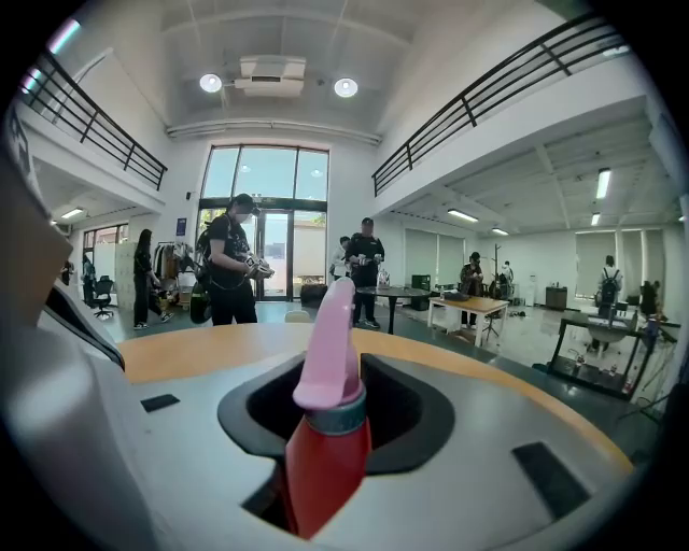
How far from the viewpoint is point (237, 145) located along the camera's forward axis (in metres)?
3.022

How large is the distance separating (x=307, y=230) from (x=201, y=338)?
11.651 feet

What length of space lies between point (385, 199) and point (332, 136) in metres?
2.349

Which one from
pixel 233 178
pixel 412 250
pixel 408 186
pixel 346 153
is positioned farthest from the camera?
pixel 412 250

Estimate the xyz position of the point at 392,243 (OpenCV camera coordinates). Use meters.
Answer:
(1.269, -0.835, 4.005)

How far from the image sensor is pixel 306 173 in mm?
3533

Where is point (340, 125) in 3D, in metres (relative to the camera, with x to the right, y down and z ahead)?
(-0.045, -3.747, 3.176)

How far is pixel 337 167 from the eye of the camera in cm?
351.9

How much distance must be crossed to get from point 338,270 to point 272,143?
3612mm

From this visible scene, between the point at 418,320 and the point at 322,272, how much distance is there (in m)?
2.327

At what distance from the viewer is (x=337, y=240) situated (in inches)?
144.45

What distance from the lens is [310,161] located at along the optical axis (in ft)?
11.593

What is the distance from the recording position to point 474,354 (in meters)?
1.374

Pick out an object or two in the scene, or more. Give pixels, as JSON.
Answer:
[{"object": "spray bottle", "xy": [320, 452]}]

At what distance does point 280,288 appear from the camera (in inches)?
141.41

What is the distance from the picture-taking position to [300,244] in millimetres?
3648

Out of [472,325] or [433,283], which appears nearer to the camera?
[472,325]

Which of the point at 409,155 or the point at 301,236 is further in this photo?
the point at 301,236
